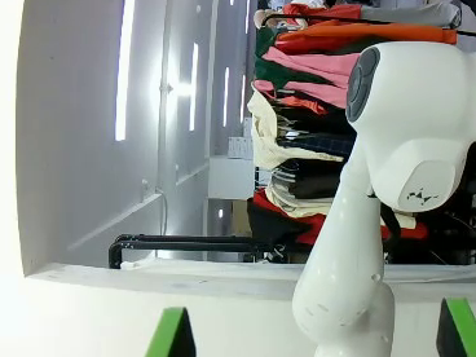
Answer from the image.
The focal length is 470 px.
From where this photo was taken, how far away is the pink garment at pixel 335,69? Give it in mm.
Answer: 1784
